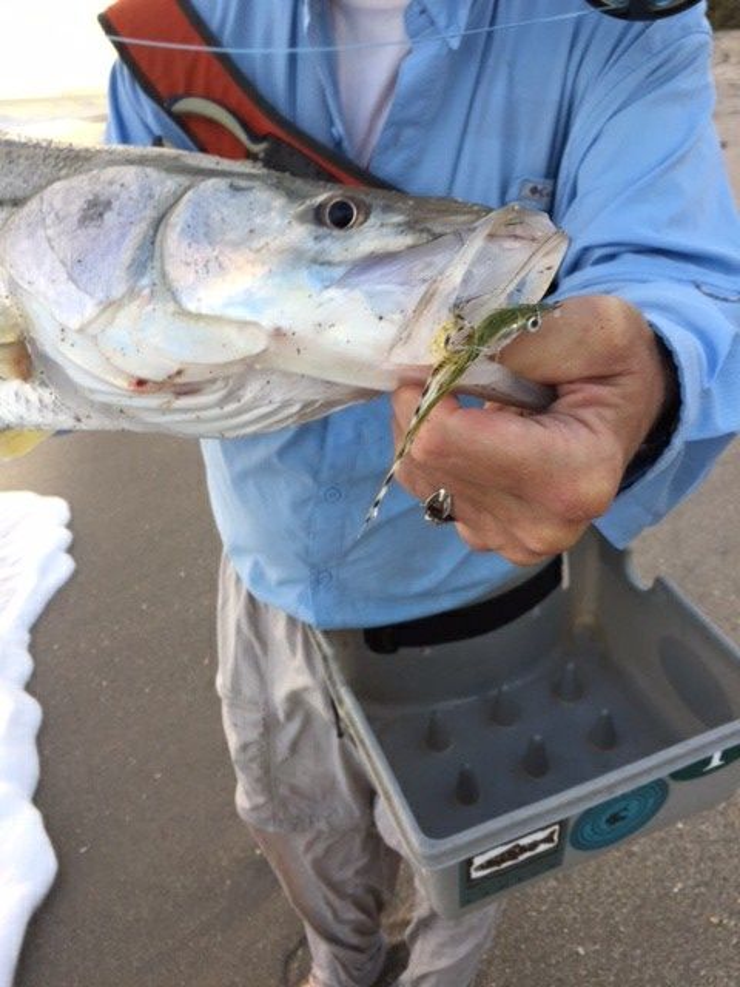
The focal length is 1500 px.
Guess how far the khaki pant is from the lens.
Approximately 1.71 m.
